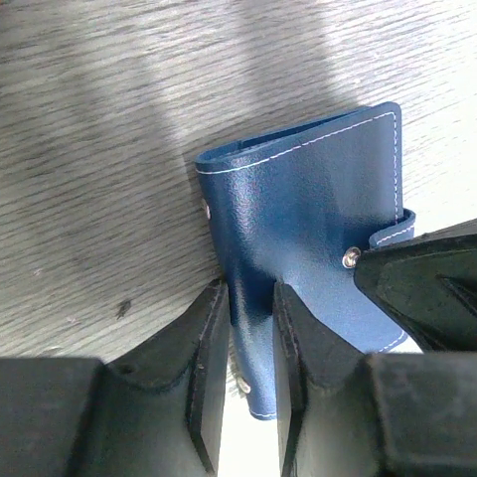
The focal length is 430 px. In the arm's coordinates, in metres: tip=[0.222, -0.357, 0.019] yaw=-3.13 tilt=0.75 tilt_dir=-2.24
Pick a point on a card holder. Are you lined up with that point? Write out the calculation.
Card holder: pixel (311, 198)
Where the gripper would land if lowered vertically: (246, 292)
Offset right in the image ≈ 0.017 m
Offset up in the image ≈ 0.034 m
Image right, in the arm's axes = (cos(yaw), sin(yaw)) = (cos(-3.13), sin(-3.13)) = (-1.000, -0.012)
Image up, in the arm's axes = (-sin(yaw), cos(yaw)) = (0.012, -1.000)
Move = offset right · image right + offset up · image up = 0.017 · (-1.000, -0.012) + 0.034 · (0.012, -1.000) = (-0.017, -0.034) m
Goal = tip + move = (0.222, -0.357) + (-0.017, -0.034) = (0.205, -0.391) m
Distance to move = √((-0.017)² + (-0.034)²) = 0.038 m
Lined up (within 0.02 m)? 0.038 ≥ 0.02, so no
